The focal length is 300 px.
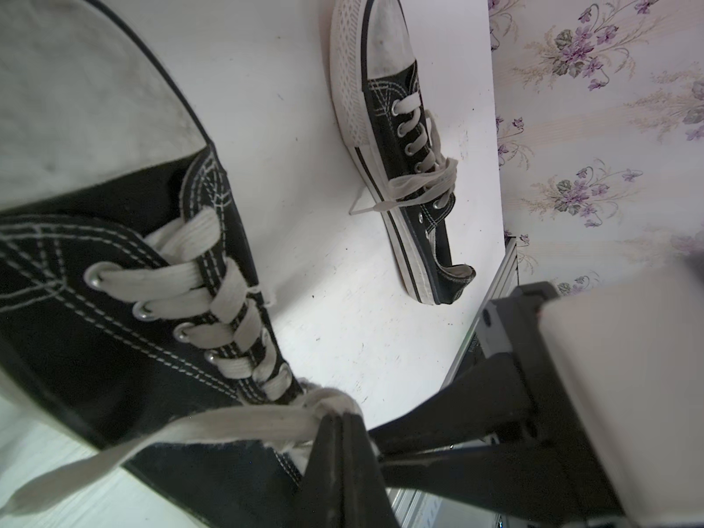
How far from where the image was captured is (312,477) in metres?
0.07

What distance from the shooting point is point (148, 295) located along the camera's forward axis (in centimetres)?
9.3

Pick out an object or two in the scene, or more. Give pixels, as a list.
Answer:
- flat white lace (226, 423)

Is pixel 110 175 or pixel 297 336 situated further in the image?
pixel 297 336

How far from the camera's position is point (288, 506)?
166mm

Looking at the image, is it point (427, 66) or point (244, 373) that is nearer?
point (244, 373)

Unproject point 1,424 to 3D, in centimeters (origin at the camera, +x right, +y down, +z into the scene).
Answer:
(-11.8, 5.0, 9.7)

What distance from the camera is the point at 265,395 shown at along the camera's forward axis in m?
0.12

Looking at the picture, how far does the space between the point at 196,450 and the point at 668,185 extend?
0.74 meters

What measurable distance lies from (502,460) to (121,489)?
0.508 ft

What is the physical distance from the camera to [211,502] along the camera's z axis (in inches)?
5.31

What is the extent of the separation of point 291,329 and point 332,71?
16.0cm

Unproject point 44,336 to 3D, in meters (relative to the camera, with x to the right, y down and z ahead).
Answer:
(-0.089, 0.020, 0.084)

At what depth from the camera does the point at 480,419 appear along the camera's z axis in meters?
0.11

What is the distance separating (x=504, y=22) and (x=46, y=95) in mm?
667

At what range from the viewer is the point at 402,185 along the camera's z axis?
0.20 metres

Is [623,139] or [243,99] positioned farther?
[623,139]

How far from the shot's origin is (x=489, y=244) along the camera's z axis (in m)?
0.52
